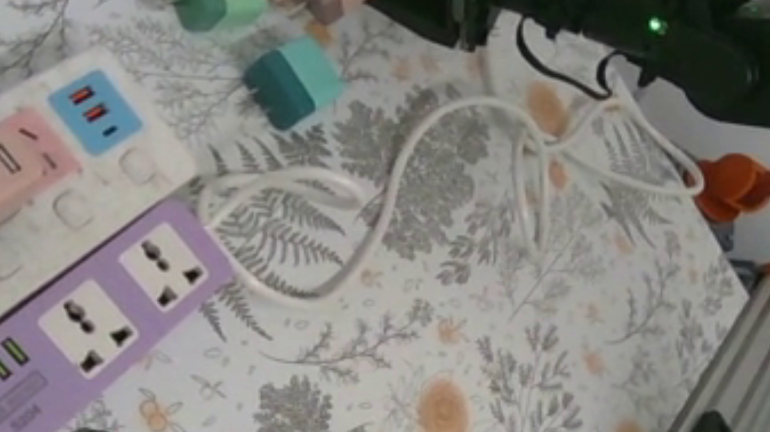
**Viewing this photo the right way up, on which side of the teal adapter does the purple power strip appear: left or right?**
Left

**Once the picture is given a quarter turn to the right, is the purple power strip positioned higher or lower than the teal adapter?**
Higher

